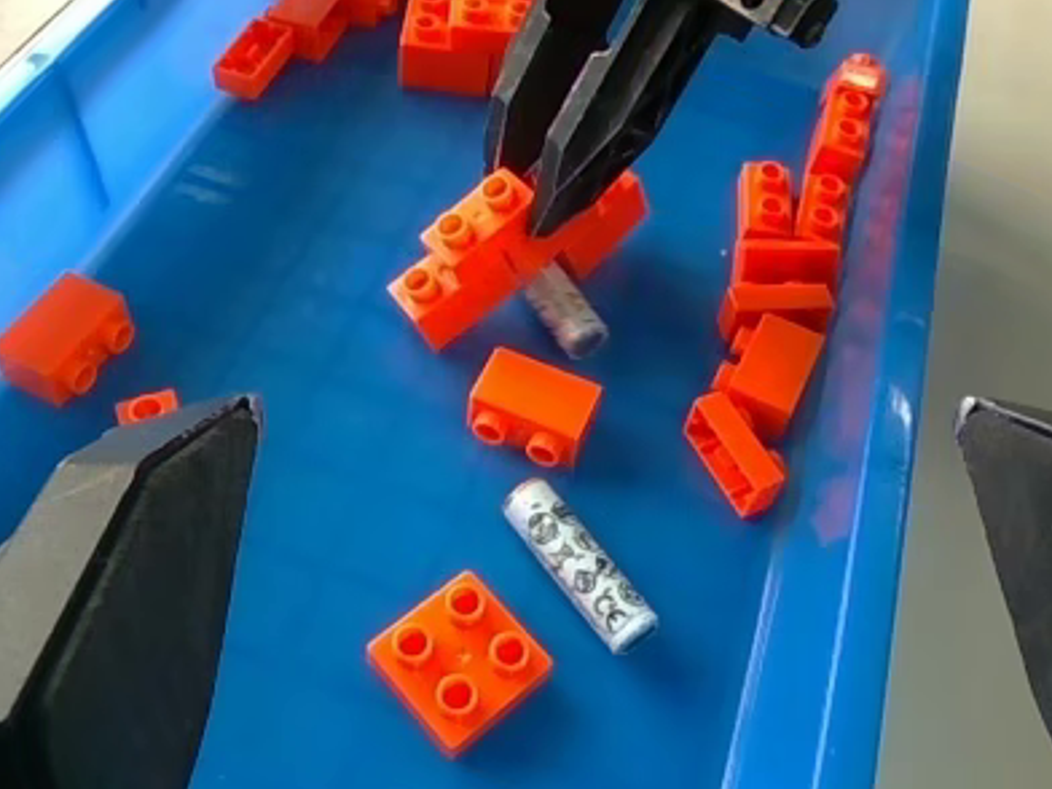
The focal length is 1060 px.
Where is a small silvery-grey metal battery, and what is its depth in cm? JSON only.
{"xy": [535, 511], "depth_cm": 24.7}
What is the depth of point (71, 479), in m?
0.076
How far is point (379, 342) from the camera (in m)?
0.288
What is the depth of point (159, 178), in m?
0.314
